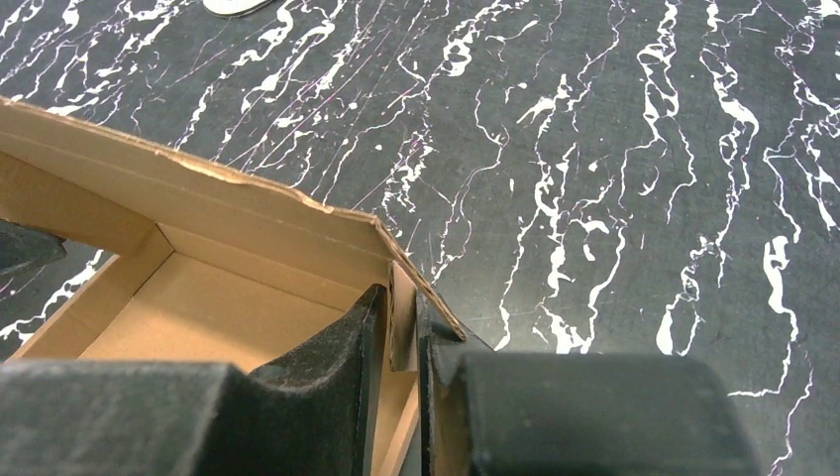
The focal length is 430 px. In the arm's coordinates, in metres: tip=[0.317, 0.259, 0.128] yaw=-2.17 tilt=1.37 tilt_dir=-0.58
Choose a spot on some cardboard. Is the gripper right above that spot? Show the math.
Cardboard: pixel (243, 265)
Where the gripper would land: (398, 293)
Error right in the picture ~ -0.107 m
Error up in the picture ~ 0.056 m
Picture right, in the arm's axes = (cos(yaw), sin(yaw)) = (cos(-2.17), sin(-2.17)) = (-0.564, -0.826)
Picture up, in the arm's axes = (-sin(yaw), cos(yaw)) = (0.826, -0.564)
Move = error right * picture right + error up * picture up = -0.107 * (-0.564, -0.826) + 0.056 * (0.826, -0.564) = (0.107, 0.057) m
Goal = tip + move = (0.317, 0.259) + (0.107, 0.057) = (0.424, 0.316) m
Length of the move = sqrt(0.107**2 + 0.057**2) = 0.121 m
Lined up (within 0.02 m)? 0.121 >= 0.02, so no
